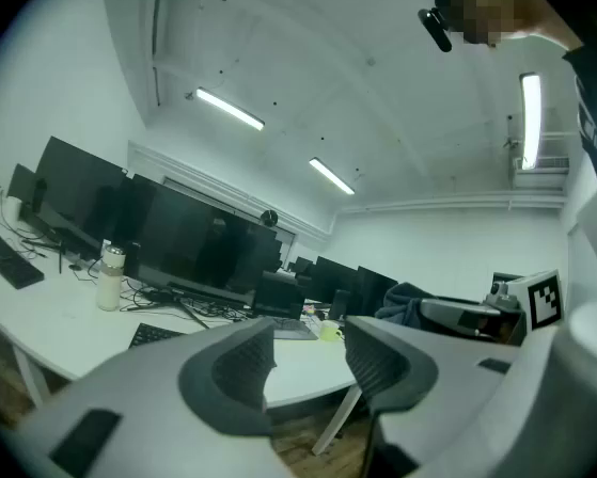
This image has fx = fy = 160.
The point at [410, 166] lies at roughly 8 feet from the camera.
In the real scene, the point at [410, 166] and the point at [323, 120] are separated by 6 feet, point to point.
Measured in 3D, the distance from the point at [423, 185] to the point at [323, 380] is 12 feet.
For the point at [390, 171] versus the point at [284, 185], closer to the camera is the point at [390, 171].
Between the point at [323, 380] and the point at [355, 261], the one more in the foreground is the point at [323, 380].
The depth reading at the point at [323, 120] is 8 feet.
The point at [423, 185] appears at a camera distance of 9 feet.
